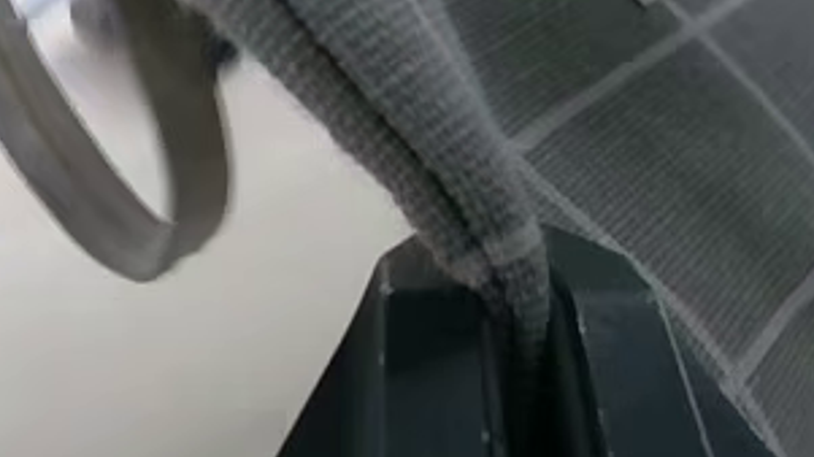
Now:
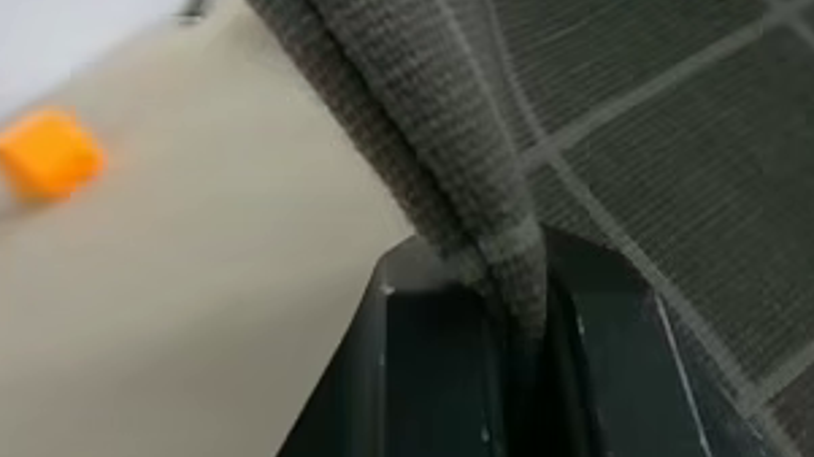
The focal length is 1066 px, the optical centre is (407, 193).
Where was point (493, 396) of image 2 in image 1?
on the gripper
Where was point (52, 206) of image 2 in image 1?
out of view
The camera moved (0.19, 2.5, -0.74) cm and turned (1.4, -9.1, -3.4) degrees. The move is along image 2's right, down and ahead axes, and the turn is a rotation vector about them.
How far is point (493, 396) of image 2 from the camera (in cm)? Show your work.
In image 1: it moves with the camera, so can't triangulate
Estimated depth ≈ 6.5 cm
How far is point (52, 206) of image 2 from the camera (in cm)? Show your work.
In image 1: out of view, so can't triangulate
Estimated depth ≈ 46.8 cm
